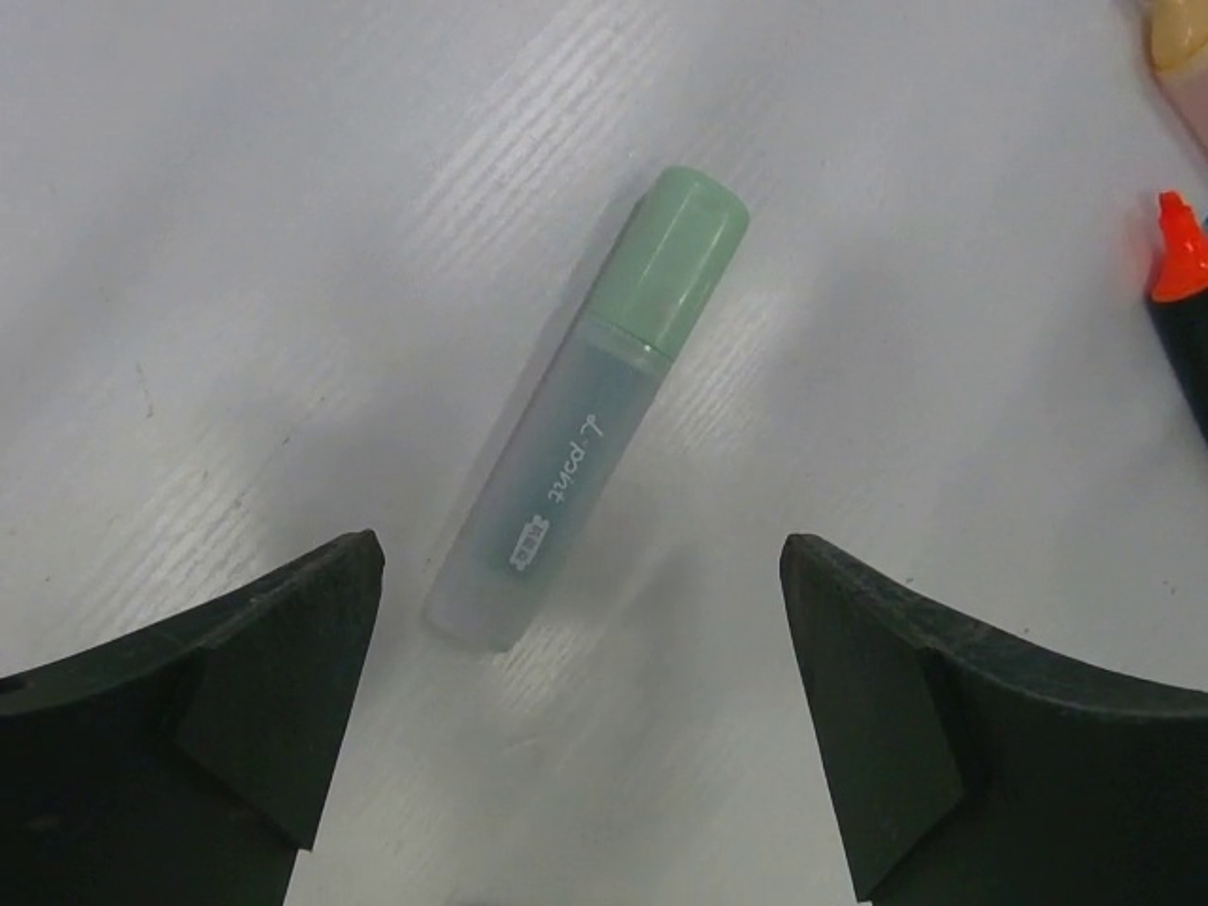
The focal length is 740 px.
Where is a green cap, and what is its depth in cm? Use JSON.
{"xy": [672, 253], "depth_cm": 16.3}
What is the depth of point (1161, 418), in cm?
22.7
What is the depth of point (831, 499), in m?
0.200
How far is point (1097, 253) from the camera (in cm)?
21.3
